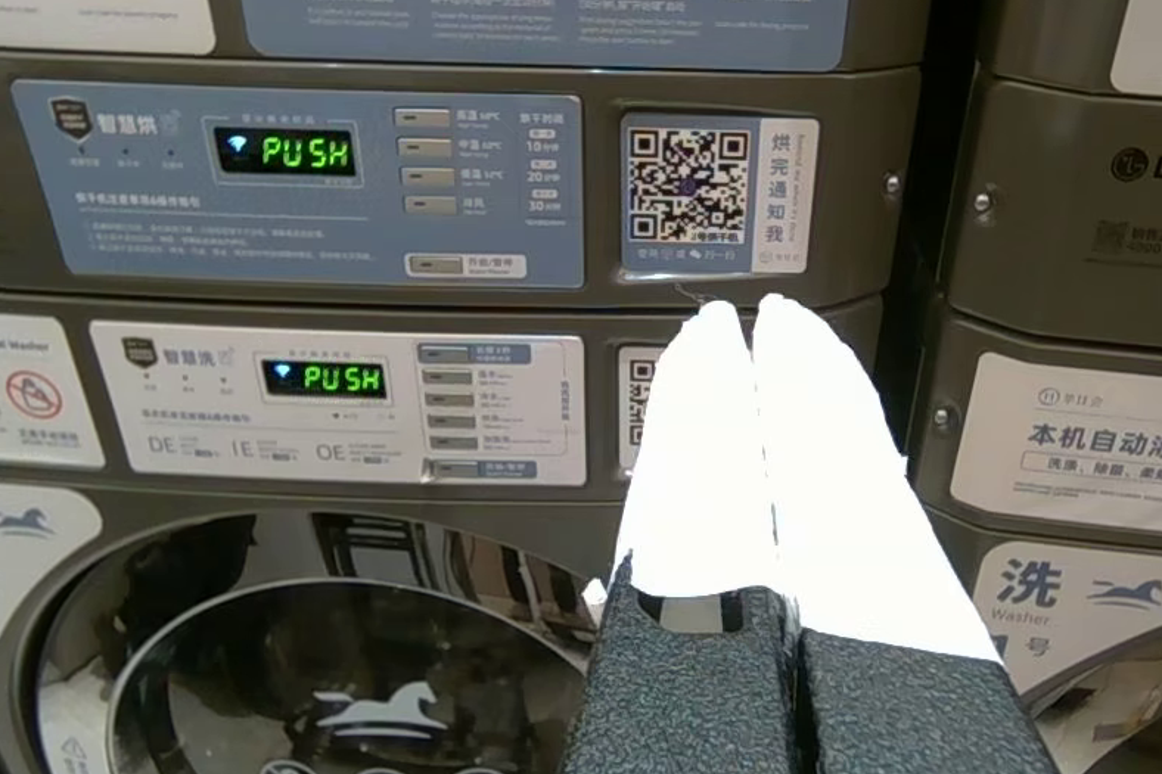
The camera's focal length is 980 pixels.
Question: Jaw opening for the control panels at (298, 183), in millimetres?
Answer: To grasp the control panels at (298, 183), the gripper must open about 103 mm.

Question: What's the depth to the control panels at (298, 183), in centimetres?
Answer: In this image, the depth of the control panels at (298, 183) is roughly 49.6 cm.

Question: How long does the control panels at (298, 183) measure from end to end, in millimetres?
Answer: Taking its longest dimension, the control panels at (298, 183) measures about 277 mm.

